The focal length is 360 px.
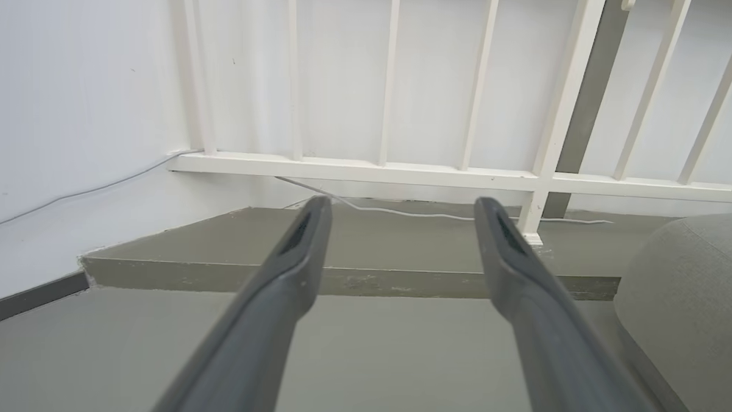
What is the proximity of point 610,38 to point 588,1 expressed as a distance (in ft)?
0.907

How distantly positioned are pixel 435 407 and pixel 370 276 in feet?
0.946

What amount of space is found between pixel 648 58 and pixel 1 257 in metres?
1.528

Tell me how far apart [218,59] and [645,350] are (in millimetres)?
998

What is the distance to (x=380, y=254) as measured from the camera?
0.850m

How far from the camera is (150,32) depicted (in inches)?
26.74

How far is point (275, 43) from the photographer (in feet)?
2.837

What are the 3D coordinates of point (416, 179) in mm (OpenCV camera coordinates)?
(116, -62, 834)

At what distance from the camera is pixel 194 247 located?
0.835m

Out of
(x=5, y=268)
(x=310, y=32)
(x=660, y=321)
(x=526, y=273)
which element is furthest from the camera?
(x=310, y=32)

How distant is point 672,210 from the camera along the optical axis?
1099 millimetres

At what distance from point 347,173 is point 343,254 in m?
0.186

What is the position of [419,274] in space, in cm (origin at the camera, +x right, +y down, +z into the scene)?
(11.9, 15.2, 80.2)

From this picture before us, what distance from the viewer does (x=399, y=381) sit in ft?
2.115

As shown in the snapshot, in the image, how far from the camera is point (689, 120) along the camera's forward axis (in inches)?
36.93

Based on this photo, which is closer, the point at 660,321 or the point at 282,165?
the point at 660,321

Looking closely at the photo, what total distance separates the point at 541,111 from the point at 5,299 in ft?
4.367

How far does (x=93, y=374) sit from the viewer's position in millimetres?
631

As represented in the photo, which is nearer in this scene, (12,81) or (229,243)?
(12,81)

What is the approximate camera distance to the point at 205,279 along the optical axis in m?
0.803

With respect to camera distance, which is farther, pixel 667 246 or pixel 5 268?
pixel 5 268

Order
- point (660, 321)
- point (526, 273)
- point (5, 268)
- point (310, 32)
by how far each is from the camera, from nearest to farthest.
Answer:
point (526, 273) → point (660, 321) → point (5, 268) → point (310, 32)

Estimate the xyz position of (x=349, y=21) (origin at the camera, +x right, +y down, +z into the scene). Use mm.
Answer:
(-42, -475, 906)
